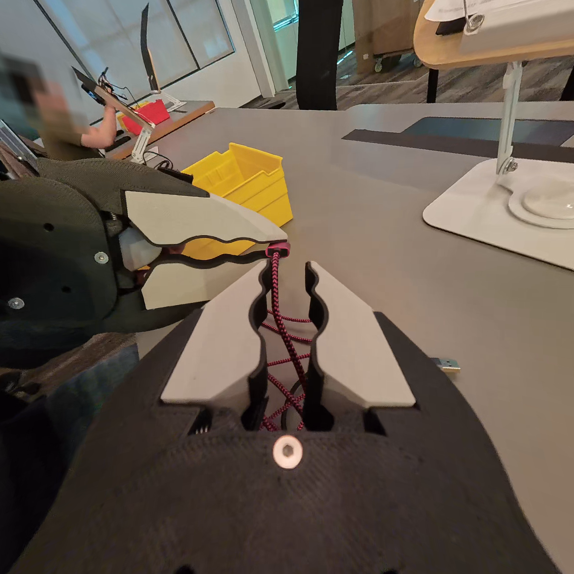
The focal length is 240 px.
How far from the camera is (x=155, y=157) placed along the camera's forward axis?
117.6cm

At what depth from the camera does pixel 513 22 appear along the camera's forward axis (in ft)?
0.572

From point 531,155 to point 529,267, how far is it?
8.43 inches

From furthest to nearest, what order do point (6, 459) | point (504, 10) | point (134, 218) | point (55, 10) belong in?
point (55, 10), point (6, 459), point (504, 10), point (134, 218)

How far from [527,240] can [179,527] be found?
1.152 ft

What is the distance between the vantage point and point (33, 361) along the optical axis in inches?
8.58

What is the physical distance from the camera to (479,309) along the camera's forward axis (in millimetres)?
225

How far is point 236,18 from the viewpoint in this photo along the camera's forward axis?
3.943 metres

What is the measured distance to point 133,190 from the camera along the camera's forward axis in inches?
4.79

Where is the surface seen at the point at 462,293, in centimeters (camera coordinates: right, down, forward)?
(17.5, 0.6, 24.1)

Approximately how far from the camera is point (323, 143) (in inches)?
23.59

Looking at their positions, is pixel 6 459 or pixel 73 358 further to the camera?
pixel 73 358

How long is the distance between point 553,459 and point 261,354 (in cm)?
21.1

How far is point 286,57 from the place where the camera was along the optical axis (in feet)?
14.345

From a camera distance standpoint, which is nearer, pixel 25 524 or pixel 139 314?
pixel 139 314

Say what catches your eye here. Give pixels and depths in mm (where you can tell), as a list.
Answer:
- grey table [388,294]: 267 mm
- loose silver USB plug [447,364]
- red-and-black braided cable [276,297]
- yellow bin [248,186]: 340 mm

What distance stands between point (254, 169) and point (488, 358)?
0.438 metres

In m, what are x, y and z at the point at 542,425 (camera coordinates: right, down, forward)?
(0.173, 0.094, 0.163)
